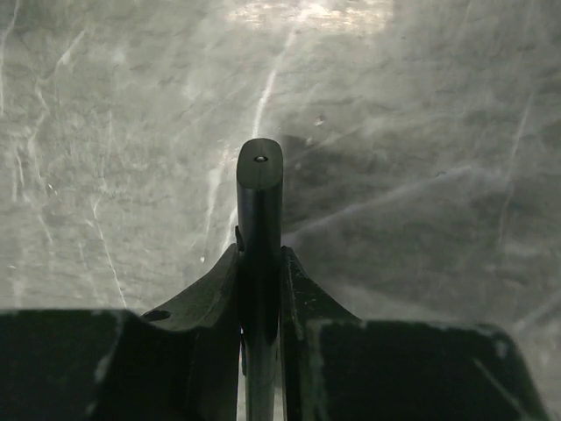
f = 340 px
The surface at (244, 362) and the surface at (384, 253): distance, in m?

0.074

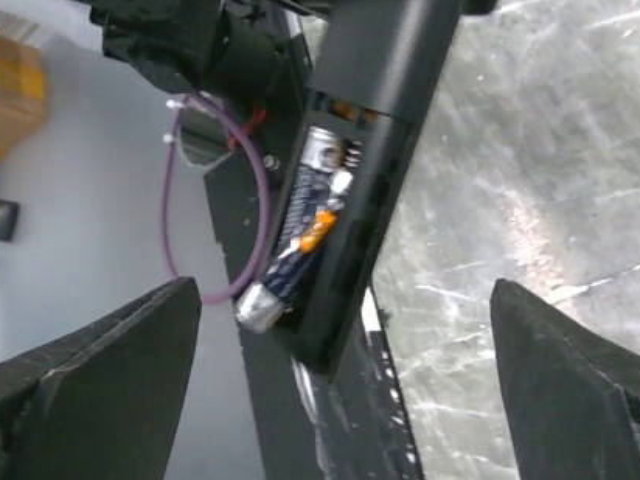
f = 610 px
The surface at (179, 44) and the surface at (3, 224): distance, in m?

0.434

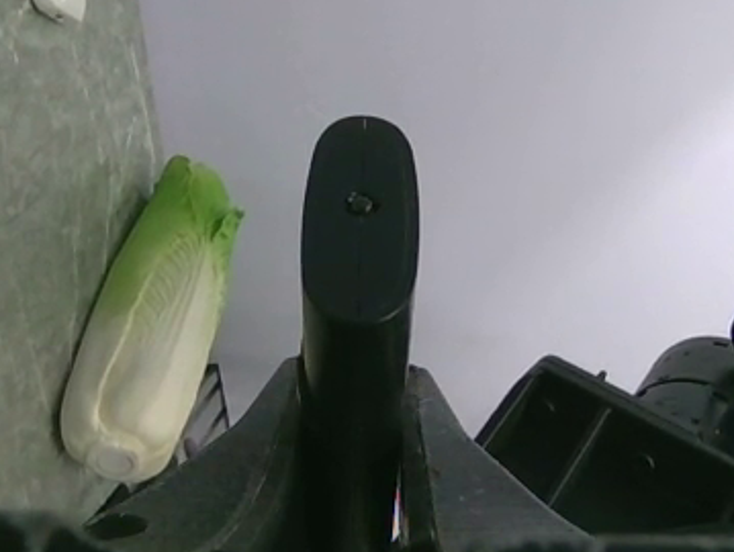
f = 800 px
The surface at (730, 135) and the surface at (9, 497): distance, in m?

0.688

